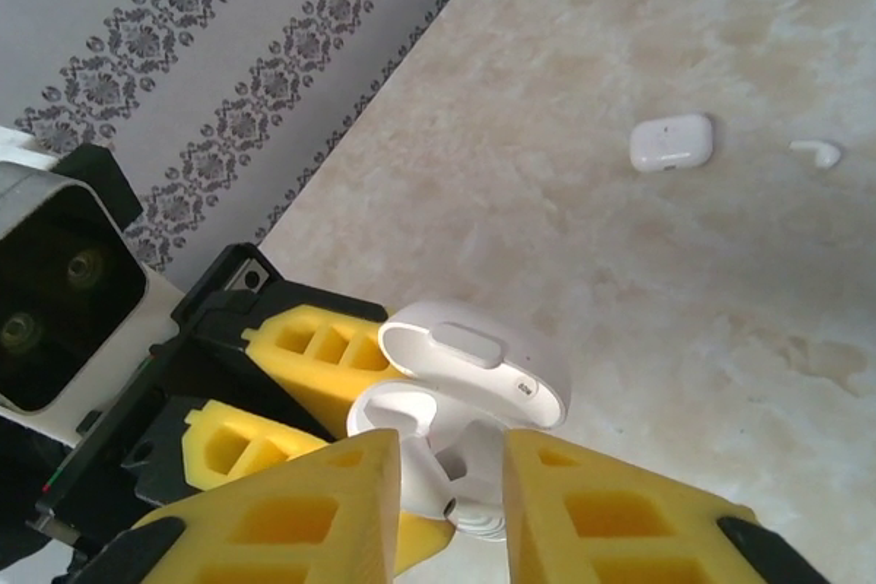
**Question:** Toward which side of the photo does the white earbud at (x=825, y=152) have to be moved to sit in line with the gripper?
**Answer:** left

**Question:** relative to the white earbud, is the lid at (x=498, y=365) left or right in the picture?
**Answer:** left

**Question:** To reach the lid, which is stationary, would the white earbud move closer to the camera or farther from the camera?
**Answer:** closer

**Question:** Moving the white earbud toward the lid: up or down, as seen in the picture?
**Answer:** down

